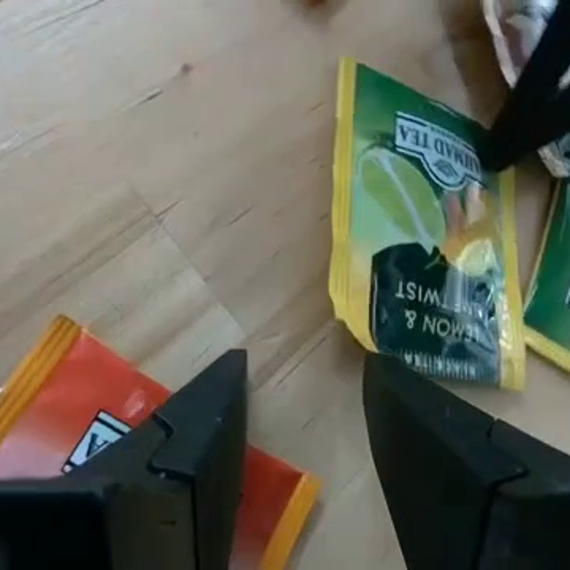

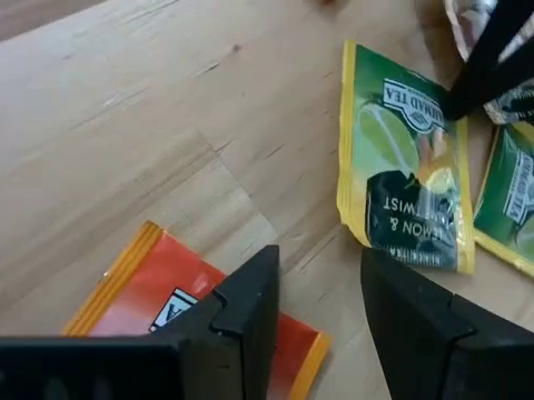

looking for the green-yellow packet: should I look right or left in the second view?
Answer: Right
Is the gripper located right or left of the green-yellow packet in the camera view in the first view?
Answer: Left
